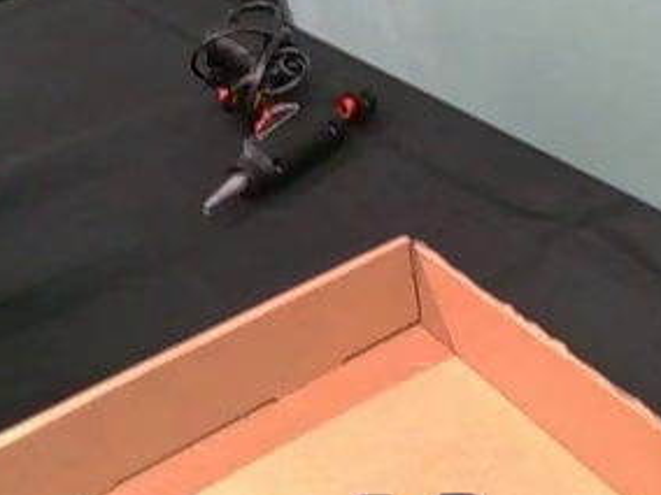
the point at (620, 289) z distance from camera: 14.4 inches
depth of the point at (70, 212): 19.0 inches
measured depth of the point at (259, 470): 12.5 inches
farther item, the point at (620, 170) vs the point at (471, 226): the point at (620, 170)
the point at (285, 421) ↔ the point at (70, 212) distance: 8.1 inches
measured depth of the point at (145, 433): 12.5 inches
